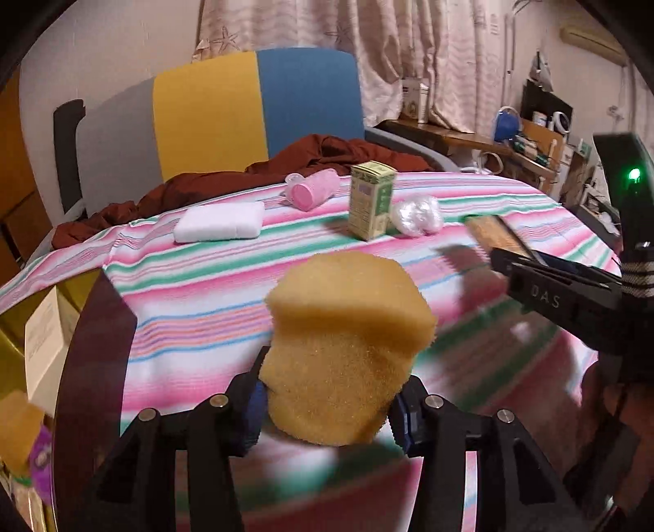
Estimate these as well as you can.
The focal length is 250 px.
depth reading for the green box = 21.2 centimetres
the yellow sponge camera distance = 8.5 centimetres
the pink roller maximum length = 6.9 centimetres
distance camera to the striped tablecloth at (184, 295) = 18.3 centimetres
